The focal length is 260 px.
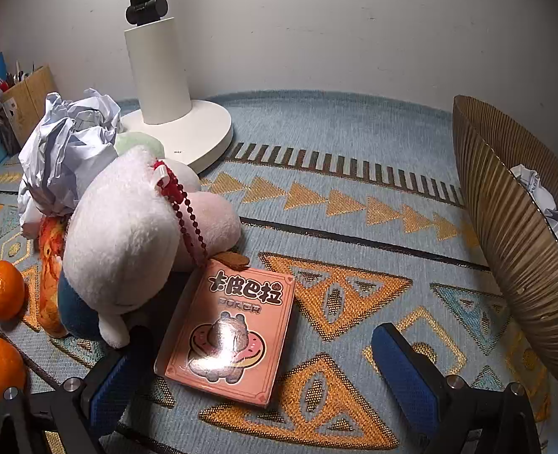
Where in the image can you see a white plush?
(124, 245)

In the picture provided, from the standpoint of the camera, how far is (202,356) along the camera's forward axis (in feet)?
0.28

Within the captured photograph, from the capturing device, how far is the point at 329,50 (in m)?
0.22

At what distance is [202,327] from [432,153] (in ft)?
0.80

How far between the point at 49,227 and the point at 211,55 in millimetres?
229

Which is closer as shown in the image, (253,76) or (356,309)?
(356,309)

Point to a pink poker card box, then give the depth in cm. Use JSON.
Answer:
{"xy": [233, 333], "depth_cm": 9.2}

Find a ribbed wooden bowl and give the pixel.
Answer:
(510,249)

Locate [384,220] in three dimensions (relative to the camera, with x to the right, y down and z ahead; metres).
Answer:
(0.067, -0.005, 0.156)

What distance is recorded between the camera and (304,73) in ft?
0.79

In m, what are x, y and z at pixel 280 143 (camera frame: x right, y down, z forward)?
(0.002, -0.069, 0.205)

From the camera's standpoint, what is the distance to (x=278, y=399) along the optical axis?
0.09 metres

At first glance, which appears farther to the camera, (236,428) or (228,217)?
(228,217)

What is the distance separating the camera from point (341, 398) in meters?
0.09

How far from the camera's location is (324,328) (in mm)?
112

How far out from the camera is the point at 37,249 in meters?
0.13

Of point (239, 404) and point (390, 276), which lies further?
point (390, 276)

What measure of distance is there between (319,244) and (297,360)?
0.211ft

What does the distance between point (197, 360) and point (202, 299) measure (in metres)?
0.03

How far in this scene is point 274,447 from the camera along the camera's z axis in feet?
0.25
